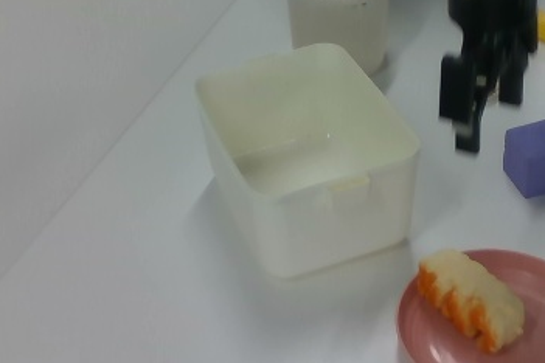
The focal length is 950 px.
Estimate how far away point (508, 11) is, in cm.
77.3
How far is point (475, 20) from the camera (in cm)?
78.2
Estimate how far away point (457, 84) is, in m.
0.788
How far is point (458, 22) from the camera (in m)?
0.796
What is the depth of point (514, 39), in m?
0.823
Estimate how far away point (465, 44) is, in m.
0.799
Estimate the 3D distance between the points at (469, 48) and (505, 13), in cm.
4.5
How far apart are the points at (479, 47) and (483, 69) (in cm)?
2.3
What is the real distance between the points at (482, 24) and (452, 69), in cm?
4.4
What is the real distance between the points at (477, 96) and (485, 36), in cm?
5.5
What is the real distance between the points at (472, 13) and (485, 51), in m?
0.037
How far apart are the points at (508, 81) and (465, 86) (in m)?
0.128
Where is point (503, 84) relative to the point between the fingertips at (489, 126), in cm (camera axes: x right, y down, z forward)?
1.8, -3.9, 2.2
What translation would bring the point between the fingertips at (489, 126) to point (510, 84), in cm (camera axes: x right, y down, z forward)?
2.3, -3.9, 1.8
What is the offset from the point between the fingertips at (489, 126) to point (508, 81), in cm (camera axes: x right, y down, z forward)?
2.1, -4.2, 1.7
